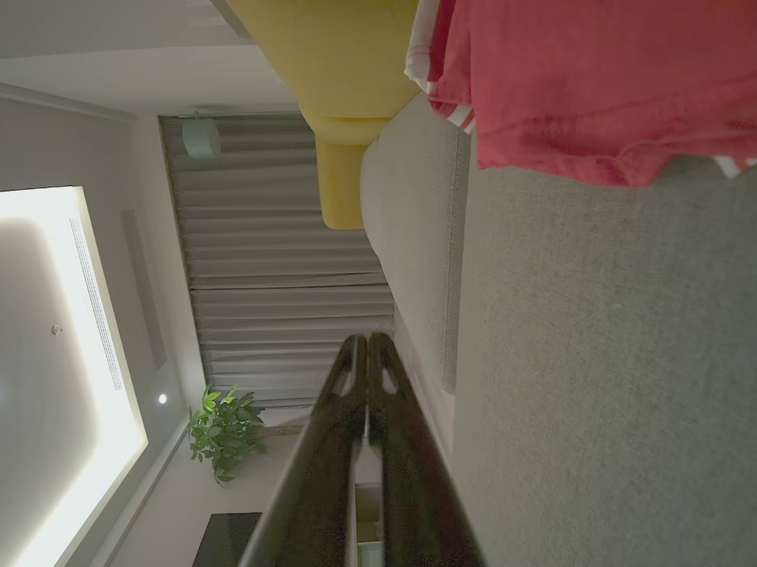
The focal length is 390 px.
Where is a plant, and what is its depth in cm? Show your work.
Position in the image: (225, 424)
Opposite edges: (190, 440), (259, 432)
Size in pixels = √((259 - 190)² + (440 - 432)²) = 69 px
True size ≈ 56.9 cm
Distance = focal length · true size / size in pixels = 390 · 56.9 / 69 = 321.6 cm
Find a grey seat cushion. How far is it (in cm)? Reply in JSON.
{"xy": [435, 164], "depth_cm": 58.5}
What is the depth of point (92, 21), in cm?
145.7
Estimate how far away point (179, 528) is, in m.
2.734
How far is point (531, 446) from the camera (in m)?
0.234
